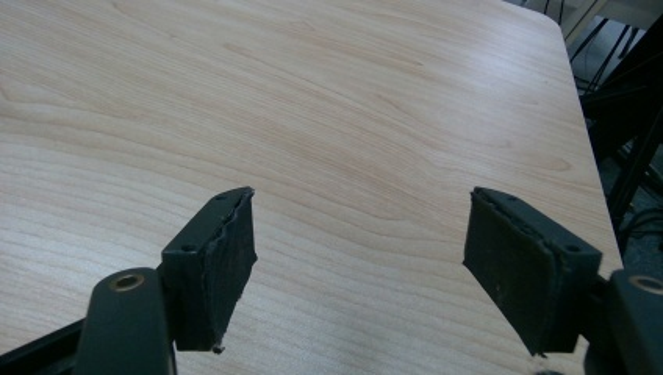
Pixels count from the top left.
Q: What's the depth to the point at (396, 260)?
Options: 24.1 centimeters | 16.8 centimeters
A: 16.8 centimeters
Q: The point at (380, 72) is how far from the camera?
Options: 25.8 centimeters | 39.0 centimeters
A: 25.8 centimeters
Q: Which has more distance from the camera: the point at (341, 327) or the point at (585, 72)?
Options: the point at (341, 327) | the point at (585, 72)
A: the point at (585, 72)
Q: Which of the point at (196, 266) and the point at (341, 325) is at the front, depth-wise?
Options: the point at (341, 325) | the point at (196, 266)
A: the point at (196, 266)
Q: What distance is the point at (659, 182) from the camera at?
Options: 36.8 centimeters | 66.7 centimeters | 120.8 centimeters
A: 120.8 centimeters
